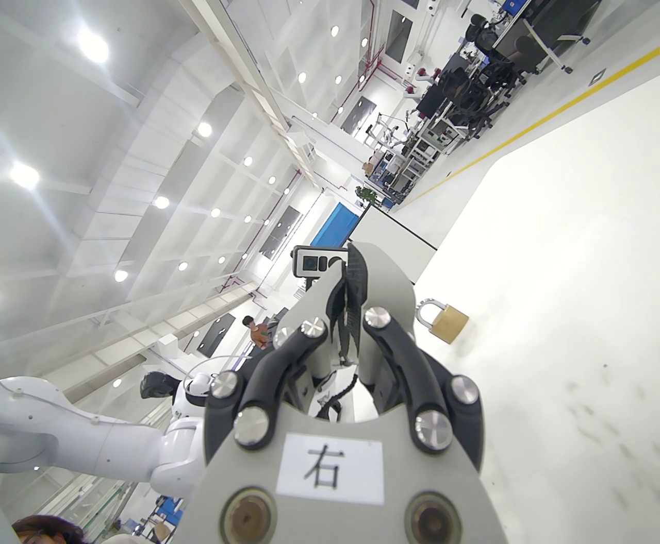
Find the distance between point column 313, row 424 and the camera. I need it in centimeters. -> 6.4 cm
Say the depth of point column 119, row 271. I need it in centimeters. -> 433.3 cm
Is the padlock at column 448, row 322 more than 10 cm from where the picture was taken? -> yes
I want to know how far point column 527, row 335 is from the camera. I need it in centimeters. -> 23.0 cm
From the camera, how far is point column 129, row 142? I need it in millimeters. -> 3161 mm
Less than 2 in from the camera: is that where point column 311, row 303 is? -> no
